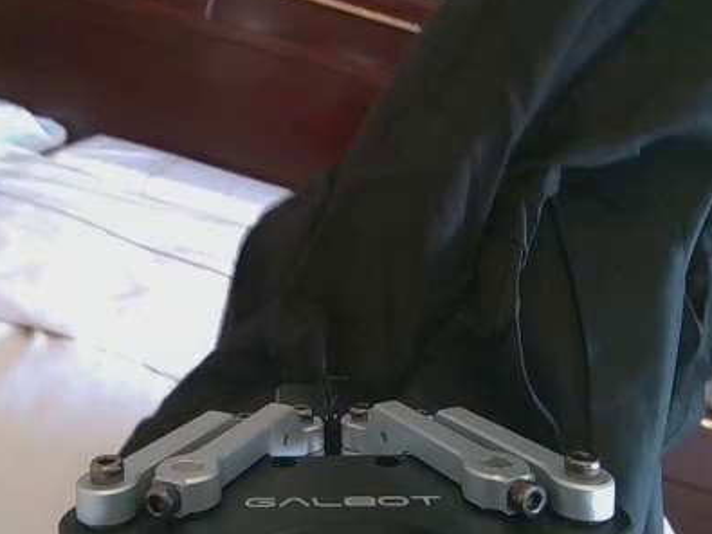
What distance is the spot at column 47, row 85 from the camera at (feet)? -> Roughly 5.3 feet.
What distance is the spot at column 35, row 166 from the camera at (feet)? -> Roughly 3.1 feet.
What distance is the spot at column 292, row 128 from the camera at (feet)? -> Roughly 5.4 feet.
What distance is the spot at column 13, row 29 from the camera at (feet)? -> Roughly 5.2 feet.
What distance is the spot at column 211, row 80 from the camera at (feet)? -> Roughly 5.3 feet.
